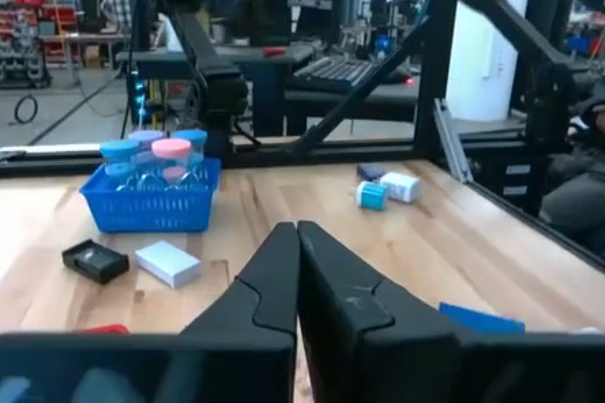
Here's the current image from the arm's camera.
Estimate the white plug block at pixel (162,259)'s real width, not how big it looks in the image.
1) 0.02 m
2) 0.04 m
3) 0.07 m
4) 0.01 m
2
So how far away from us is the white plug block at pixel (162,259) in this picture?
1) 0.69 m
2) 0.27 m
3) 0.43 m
3
